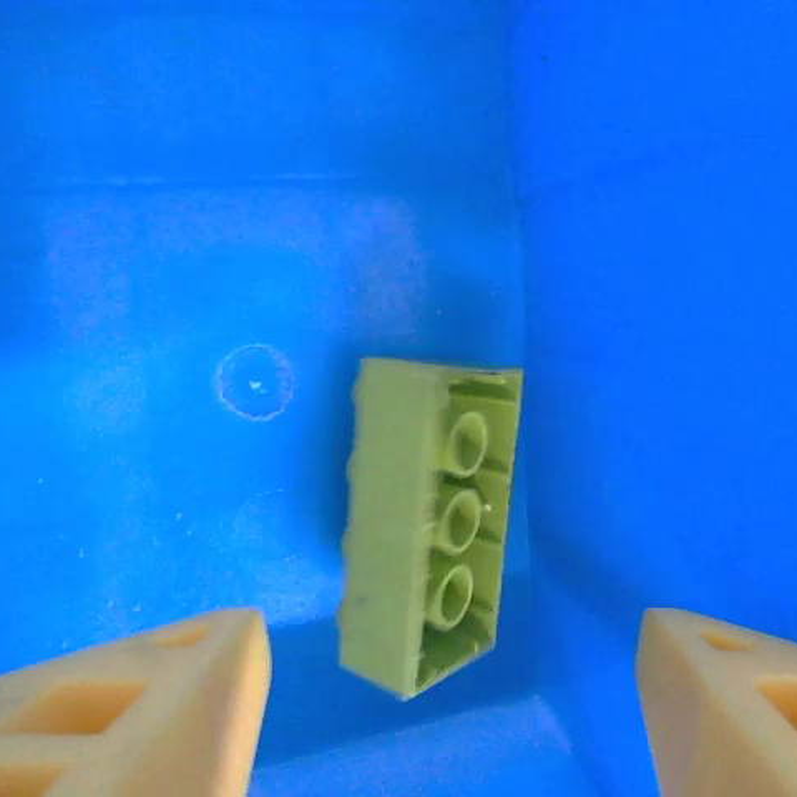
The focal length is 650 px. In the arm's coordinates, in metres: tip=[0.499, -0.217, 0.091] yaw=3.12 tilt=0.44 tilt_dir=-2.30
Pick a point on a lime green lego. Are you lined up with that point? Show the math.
Lime green lego: at (427, 532)
Where the gripper would land: (404, 569)
Offset right in the picture ≈ 0.005 m
Offset up in the picture ≈ 0.006 m
Picture right, in the arm's axes = (cos(yaw), sin(yaw)) = (cos(3.12), sin(3.12)) = (-1.000, 0.022)
Picture up, in the arm's axes = (-sin(yaw), cos(yaw)) = (-0.022, -1.000)
Move = offset right × picture right + offset up × picture up = 0.005 × (-1.000, 0.022) + 0.006 × (-0.022, -1.000) = (-0.005, -0.006) m
Goal = tip + move = (0.499, -0.217) + (-0.005, -0.006) = (0.494, -0.223) m
Distance to move = √((-0.005)² + (-0.006)²) = 0.008 m
Lined up (within 0.02 m)? 0.008 < 0.02, so yes
